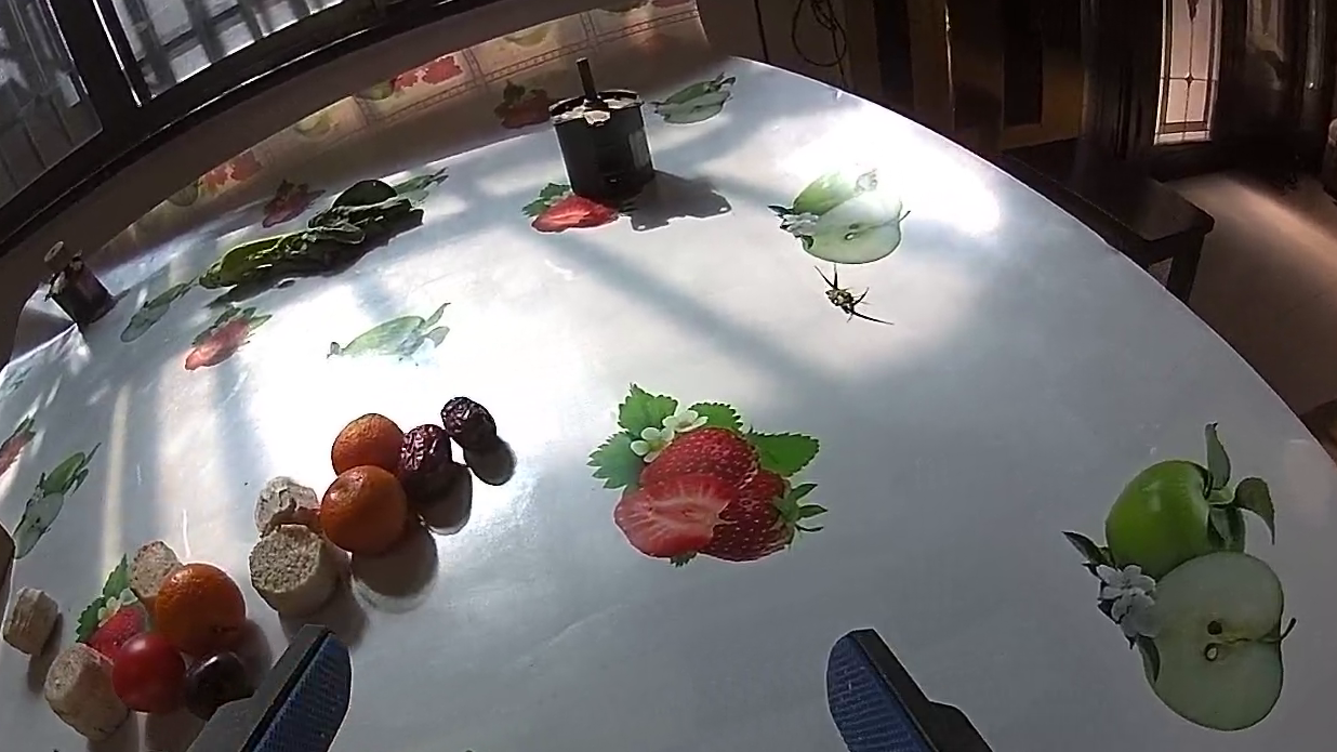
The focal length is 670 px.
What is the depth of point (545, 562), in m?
0.218
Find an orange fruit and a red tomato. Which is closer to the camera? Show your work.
Orange fruit: pixel (365, 511), depth: about 22.5 cm
Red tomato: pixel (148, 676), depth: about 19.5 cm
Compare the depths: 19.5 < 22.5
Closer to the camera: red tomato
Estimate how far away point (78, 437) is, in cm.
39.2
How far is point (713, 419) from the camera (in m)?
0.245
